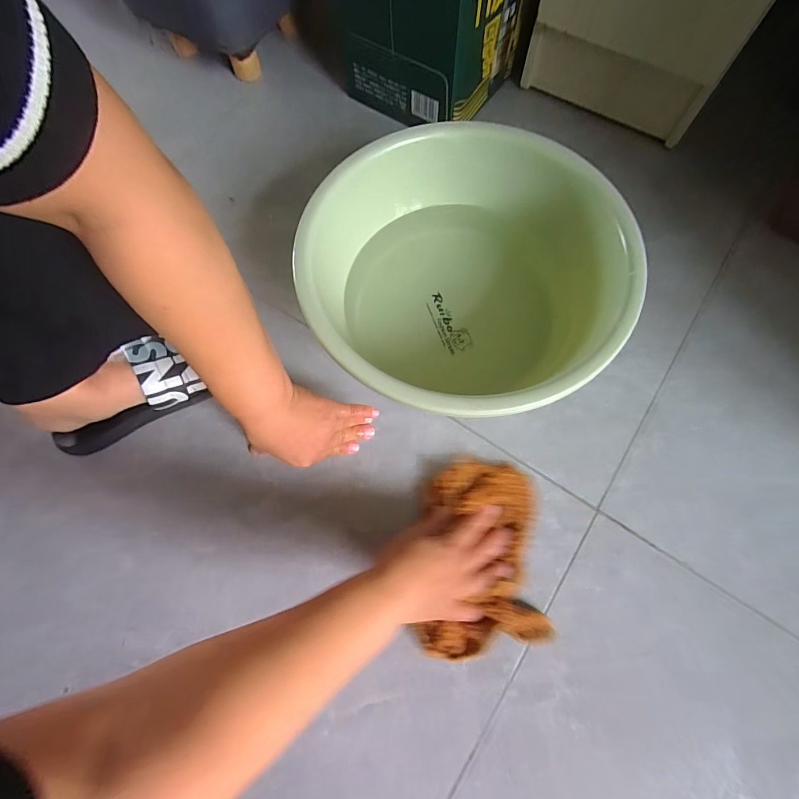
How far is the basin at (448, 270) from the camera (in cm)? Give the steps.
Endpoints: (291, 270), (647, 270)
Actual size: about 41.0 cm
Apparent size = 647 - 291 = 356 px
Focal length: about 390 px
Depth = focal length * actual size / apparent size = 390 * 41.0 / 356 = 44.9 cm
